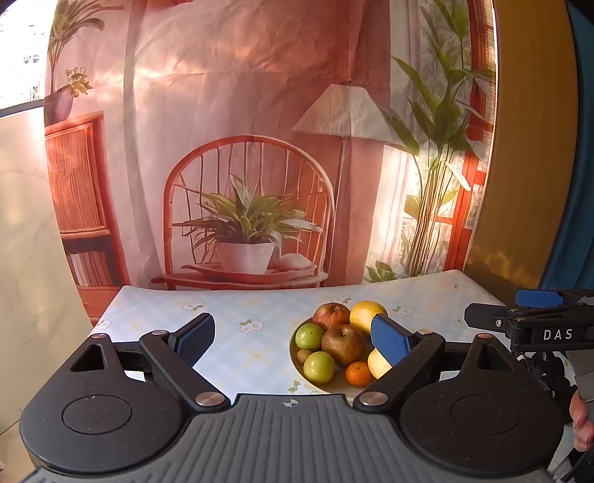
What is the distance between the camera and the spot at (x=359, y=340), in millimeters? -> 386 millimeters
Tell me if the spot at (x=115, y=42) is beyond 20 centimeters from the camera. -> yep
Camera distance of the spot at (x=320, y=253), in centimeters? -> 70.9 centimeters
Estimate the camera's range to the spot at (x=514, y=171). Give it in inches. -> 24.4 inches
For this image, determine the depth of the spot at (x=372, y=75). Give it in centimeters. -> 52.2 centimeters
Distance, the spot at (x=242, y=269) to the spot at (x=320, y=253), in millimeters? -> 202 millimeters
